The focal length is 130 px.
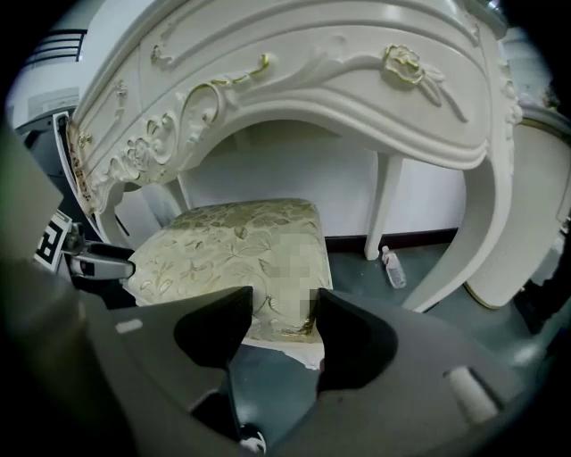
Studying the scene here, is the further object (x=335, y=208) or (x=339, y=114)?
(x=335, y=208)

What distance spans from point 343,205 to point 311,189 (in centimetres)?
15.4

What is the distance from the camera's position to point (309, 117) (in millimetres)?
81

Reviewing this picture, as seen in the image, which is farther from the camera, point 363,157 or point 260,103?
point 363,157

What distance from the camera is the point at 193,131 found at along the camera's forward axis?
3.60 inches

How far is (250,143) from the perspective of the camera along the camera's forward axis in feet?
1.477

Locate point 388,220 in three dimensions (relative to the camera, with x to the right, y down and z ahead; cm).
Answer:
(48.2, -2.5, 55.5)

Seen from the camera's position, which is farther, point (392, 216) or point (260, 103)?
point (392, 216)

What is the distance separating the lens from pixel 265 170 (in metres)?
0.505

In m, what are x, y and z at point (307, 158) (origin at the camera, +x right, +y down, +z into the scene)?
(0.074, -0.244, 0.461)

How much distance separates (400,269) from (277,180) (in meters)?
0.675

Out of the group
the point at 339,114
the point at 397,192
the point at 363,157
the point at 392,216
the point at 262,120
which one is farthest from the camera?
the point at 392,216

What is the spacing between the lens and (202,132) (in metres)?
0.093

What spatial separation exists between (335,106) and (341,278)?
1.999ft

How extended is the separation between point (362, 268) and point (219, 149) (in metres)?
0.812

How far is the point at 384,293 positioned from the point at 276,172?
659 mm

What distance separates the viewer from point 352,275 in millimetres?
553

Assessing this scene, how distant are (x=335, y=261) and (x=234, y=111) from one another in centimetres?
67.4

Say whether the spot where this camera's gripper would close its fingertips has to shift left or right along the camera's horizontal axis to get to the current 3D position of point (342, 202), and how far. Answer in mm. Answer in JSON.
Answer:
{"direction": "right", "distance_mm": 235}

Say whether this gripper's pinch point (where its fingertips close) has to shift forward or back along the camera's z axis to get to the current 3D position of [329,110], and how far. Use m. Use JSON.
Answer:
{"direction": "back", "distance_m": 0.036}

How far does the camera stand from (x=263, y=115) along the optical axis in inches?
3.39

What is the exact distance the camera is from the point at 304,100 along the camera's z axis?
7.0cm

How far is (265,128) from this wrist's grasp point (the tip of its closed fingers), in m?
0.505

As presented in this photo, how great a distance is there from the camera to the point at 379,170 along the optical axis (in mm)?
401

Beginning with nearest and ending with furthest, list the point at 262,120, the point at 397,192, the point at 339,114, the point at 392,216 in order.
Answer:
the point at 339,114 < the point at 262,120 < the point at 397,192 < the point at 392,216

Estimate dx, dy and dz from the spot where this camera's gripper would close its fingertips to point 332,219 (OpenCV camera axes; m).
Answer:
(0.209, -0.080, 0.479)

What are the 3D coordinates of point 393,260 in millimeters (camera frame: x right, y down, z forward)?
(493, 163, 526)
